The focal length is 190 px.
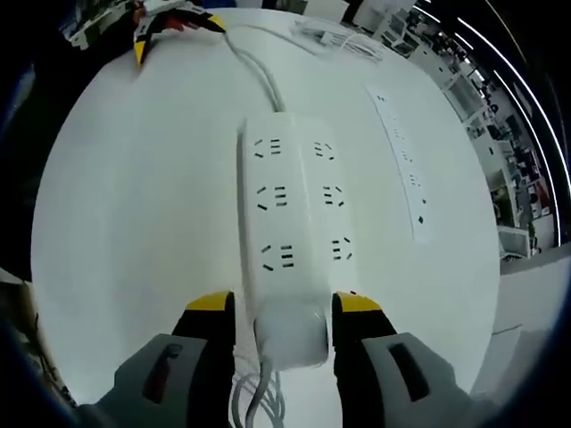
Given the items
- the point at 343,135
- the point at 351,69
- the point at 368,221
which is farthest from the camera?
the point at 351,69

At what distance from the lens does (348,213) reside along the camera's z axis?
163 mm

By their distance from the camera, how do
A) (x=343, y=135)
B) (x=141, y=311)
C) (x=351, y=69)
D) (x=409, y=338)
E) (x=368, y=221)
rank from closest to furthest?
(x=409, y=338) < (x=141, y=311) < (x=368, y=221) < (x=343, y=135) < (x=351, y=69)

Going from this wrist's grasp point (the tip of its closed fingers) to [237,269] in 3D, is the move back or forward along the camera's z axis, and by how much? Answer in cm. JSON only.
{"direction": "forward", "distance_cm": 2.2}

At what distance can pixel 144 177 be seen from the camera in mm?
148

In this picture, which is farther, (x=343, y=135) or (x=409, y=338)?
(x=343, y=135)

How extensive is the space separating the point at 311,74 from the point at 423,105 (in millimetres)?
335

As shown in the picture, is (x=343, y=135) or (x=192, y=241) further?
(x=343, y=135)

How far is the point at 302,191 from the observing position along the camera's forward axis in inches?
5.75

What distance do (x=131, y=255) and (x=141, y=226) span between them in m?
0.029

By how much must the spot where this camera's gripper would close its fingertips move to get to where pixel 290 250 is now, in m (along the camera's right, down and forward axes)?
(-0.008, -0.028, 0.006)

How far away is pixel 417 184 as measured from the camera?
9.10 inches

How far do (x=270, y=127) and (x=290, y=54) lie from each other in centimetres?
22.5

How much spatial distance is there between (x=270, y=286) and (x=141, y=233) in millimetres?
127

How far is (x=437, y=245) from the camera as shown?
0.700 feet

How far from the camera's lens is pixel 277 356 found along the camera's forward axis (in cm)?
7.2

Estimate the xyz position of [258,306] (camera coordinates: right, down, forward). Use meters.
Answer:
(-0.020, 0.069, 0.126)

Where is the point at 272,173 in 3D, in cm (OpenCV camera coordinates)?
(-1.0, -3.1, 14.8)

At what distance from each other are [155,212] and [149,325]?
4.20 inches

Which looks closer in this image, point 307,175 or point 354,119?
point 307,175

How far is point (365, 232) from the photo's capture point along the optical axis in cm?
18.7

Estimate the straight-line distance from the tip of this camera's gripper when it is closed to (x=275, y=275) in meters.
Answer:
0.021

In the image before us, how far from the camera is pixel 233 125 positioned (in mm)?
185

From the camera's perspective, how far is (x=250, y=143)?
156 mm

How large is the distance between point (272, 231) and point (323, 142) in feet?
0.323

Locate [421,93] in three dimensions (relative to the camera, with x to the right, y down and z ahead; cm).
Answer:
(40.5, -35.5, 36.5)

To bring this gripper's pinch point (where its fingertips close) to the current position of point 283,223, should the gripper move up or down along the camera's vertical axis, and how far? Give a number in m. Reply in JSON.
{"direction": "up", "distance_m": 0.047}
